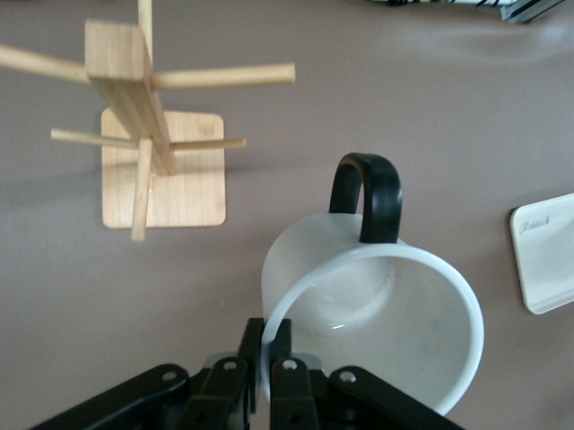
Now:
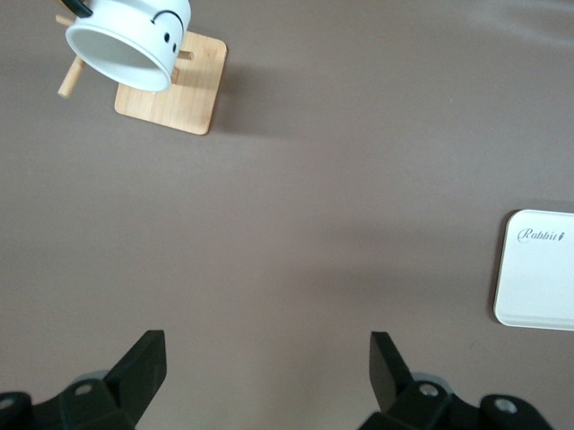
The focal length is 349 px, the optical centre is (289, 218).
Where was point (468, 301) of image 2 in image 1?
[504, 303]
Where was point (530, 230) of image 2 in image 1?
[526, 223]
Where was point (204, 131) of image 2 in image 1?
[223, 219]
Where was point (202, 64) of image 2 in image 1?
[200, 146]
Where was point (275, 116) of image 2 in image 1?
[292, 182]
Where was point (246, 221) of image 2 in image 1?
hidden
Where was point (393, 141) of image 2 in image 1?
[404, 177]
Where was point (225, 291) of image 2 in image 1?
hidden
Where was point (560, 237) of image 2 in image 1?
[547, 222]
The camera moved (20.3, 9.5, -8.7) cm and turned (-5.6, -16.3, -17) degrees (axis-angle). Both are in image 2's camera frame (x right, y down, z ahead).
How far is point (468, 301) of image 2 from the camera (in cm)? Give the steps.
Same point in image 1: (504, 303)
Lens distortion: small
Corrected for the turn = (504, 303) rotated by (5.6, 16.3, 17) degrees = (622, 372)
Parallax in x = 622 − 468 = 154 px
Pixels from centre = 622 − 289 = 333 px
Depth = (focal length × move right − pixels from centre × move ahead) / parallax = (349 × 20.3 − 333 × (-8.7)) / 154 = (7084.7 − (-2897.1)) / 154 = 9981.8 / 154 = 64.8 cm
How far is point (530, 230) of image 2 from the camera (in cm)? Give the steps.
Same point in image 1: (526, 223)
Lens distortion: small
Corrected for the turn = (526, 223) rotated by (5.6, 16.3, 17) degrees = (696, 292)
Parallax in x = 696 − 530 = 166 px
Pixels from centre = 696 − 289 = 407 px
Depth = (focal length × move right − pixels from centre × move ahead) / parallax = (349 × 20.3 − 407 × (-8.7)) / 166 = (7084.7 − (-3540.9)) / 166 = 10625.6 / 166 = 64.0 cm
